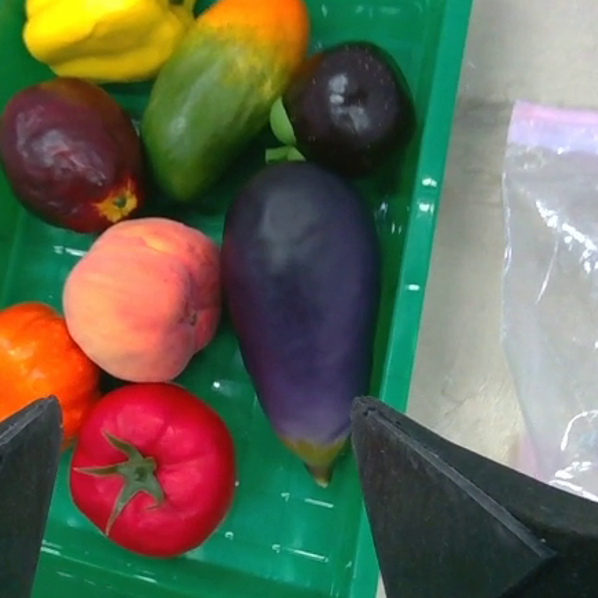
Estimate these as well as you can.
Planning a pinch grasp: is the peach @ (140, 293) narrower than the 6 centimetres finger gap?
Answer: no
In the real world, how wide is the red tomato @ (153, 468) (centimeters)? A rough figure will do.
Answer: 8
